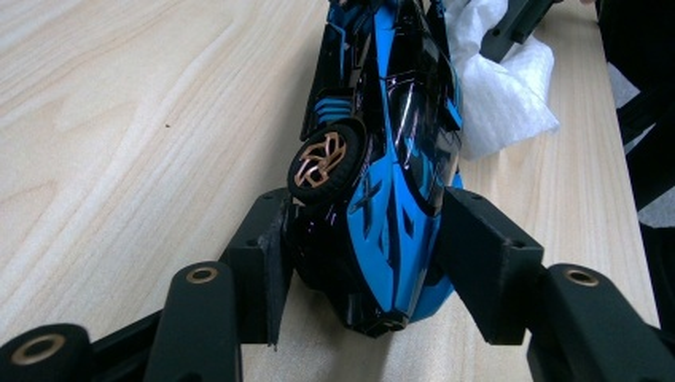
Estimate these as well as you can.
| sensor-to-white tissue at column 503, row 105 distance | 5 inches. |
